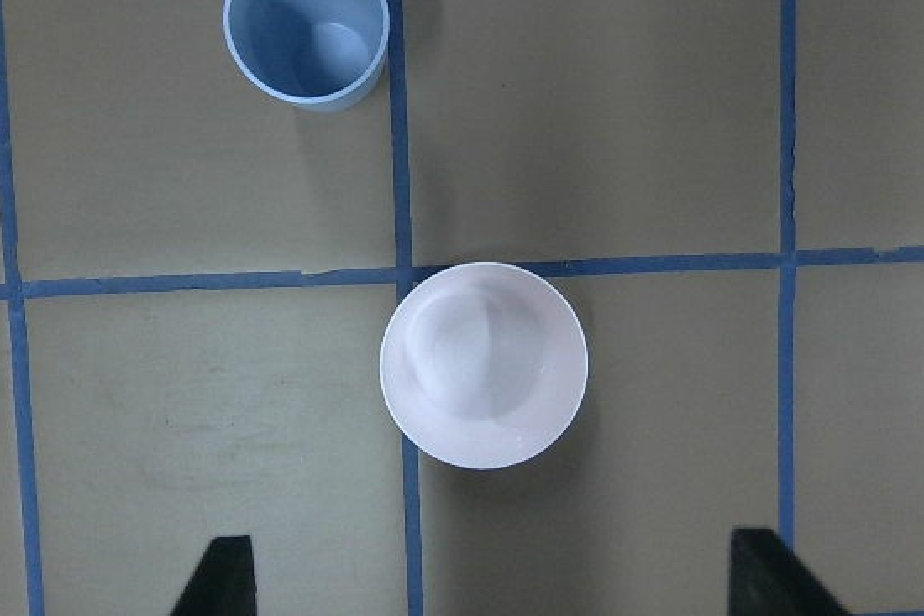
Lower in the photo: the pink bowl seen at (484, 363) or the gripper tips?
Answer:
the gripper tips
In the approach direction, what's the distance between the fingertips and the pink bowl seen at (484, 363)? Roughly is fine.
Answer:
about 13 in
